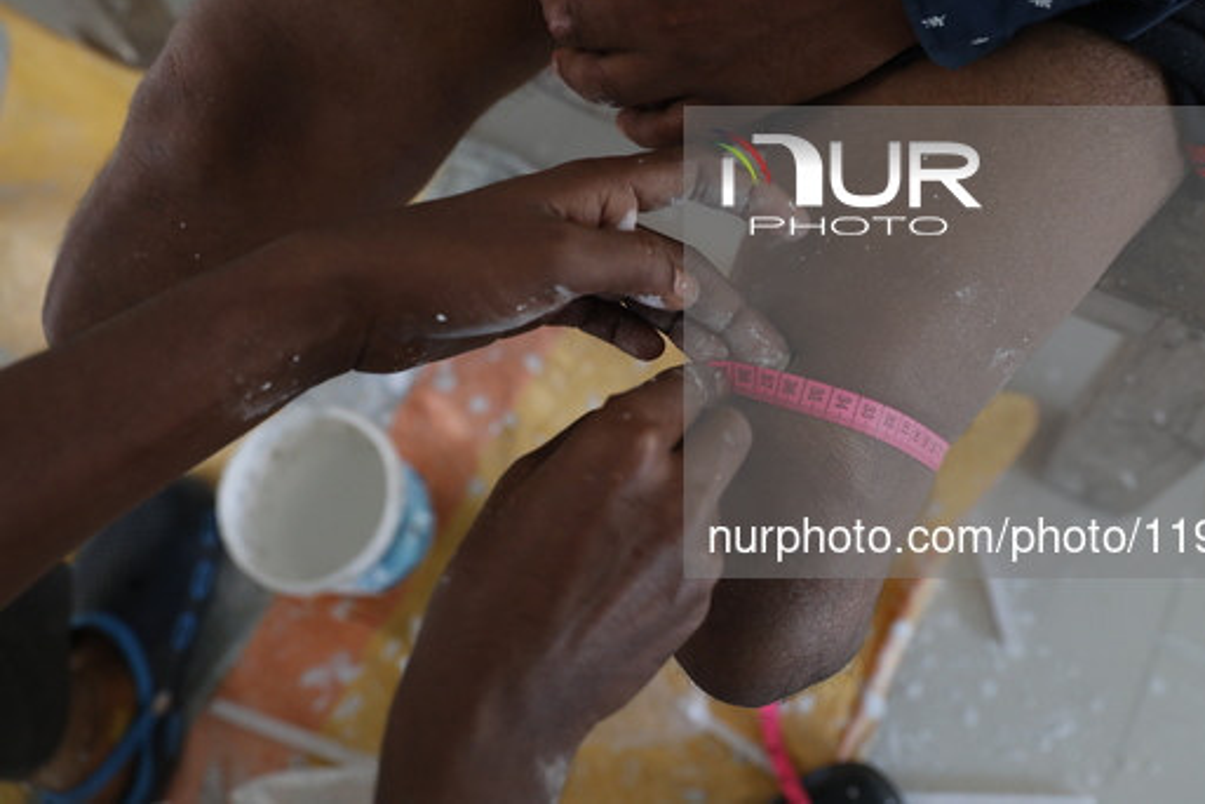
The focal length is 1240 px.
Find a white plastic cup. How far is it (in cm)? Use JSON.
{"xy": [322, 506], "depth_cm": 112.5}
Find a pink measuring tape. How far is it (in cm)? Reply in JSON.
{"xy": [837, 410], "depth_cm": 66.5}
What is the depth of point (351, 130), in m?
0.773
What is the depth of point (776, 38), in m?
0.679
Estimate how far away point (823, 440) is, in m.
0.668
